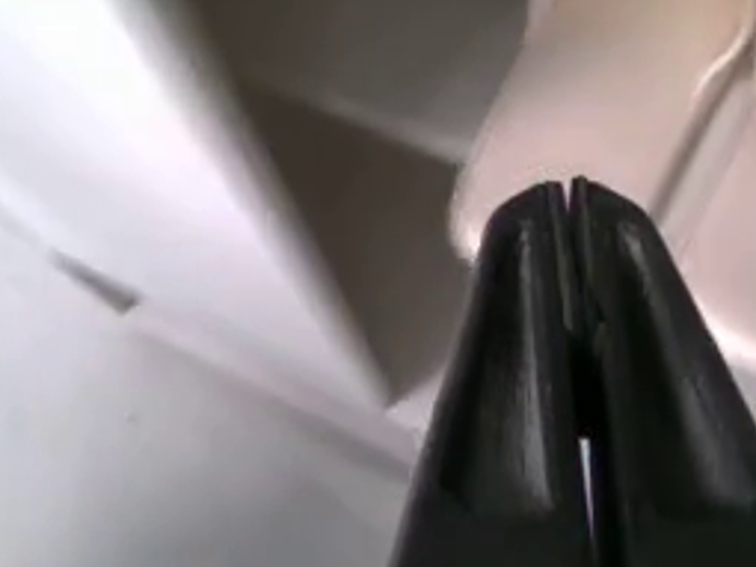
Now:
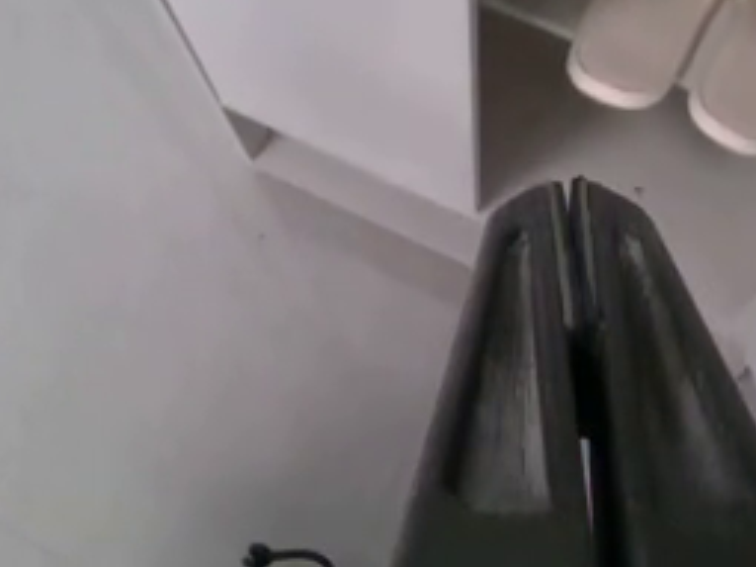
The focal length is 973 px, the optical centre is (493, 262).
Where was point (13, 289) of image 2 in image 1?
out of view
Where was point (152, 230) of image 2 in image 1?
out of view
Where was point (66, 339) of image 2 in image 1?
out of view
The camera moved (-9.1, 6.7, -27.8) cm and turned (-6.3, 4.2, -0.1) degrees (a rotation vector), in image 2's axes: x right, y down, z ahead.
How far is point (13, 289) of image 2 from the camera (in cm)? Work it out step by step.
Same point in image 1: out of view, so can't triangulate
Depth: about 101.8 cm
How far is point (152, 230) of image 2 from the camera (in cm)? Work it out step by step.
Same point in image 1: out of view, so can't triangulate
Depth: about 102.8 cm
